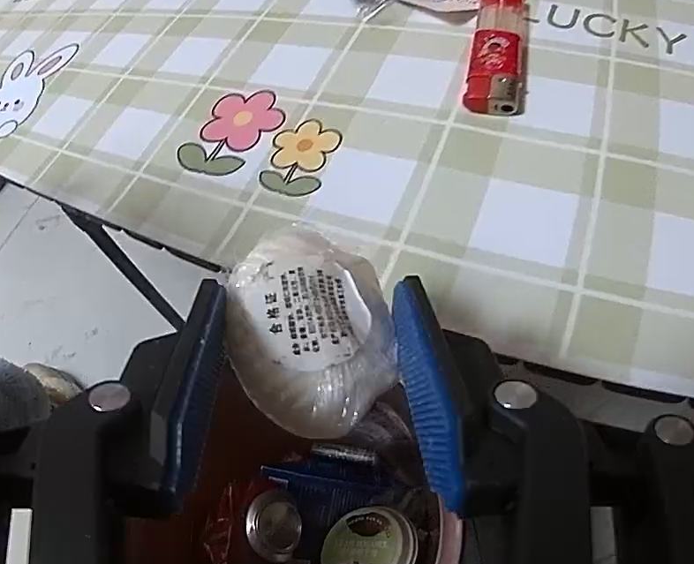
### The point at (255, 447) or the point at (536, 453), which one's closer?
the point at (536, 453)

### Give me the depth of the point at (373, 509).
approx. 448 mm

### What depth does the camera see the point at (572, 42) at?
approx. 225 mm

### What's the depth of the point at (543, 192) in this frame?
approx. 192 mm

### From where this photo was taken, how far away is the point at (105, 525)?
approx. 59 mm

